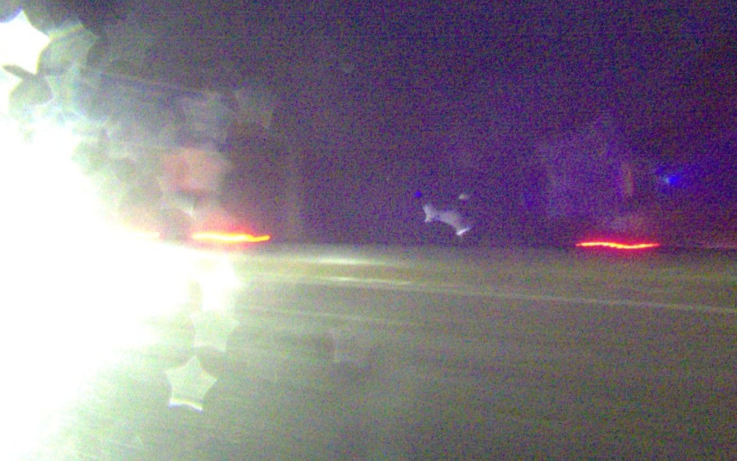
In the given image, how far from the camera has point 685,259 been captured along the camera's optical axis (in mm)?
13230

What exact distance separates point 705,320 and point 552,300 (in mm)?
2959

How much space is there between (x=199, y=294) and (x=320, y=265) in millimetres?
3918

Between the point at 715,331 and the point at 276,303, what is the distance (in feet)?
20.5

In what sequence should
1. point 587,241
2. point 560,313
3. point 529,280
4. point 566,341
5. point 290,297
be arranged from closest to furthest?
point 566,341 → point 560,313 → point 290,297 → point 529,280 → point 587,241

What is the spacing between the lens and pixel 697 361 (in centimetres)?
796

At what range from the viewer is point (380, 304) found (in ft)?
40.8

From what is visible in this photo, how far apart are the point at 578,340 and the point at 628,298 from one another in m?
4.45

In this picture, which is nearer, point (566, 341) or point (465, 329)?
point (566, 341)

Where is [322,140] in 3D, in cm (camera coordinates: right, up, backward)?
(-15, 28, -233)

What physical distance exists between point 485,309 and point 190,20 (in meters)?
9.78

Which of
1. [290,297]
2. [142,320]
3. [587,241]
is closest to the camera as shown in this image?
[142,320]

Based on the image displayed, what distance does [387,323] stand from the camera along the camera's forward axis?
10258mm

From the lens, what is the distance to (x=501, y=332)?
9.51 meters

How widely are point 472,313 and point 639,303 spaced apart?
10.4ft

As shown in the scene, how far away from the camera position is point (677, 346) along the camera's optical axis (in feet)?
28.9

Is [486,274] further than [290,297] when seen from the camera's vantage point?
Yes

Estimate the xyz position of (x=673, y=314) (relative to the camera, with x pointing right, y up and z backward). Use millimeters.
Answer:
(4511, -1207, -12146)

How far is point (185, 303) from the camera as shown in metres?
12.4

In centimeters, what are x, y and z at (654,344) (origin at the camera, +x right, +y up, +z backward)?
(313, -123, -898)

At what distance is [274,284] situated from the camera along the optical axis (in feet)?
51.9

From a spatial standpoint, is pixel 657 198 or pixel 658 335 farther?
pixel 657 198

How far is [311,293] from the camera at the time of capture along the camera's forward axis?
1421cm
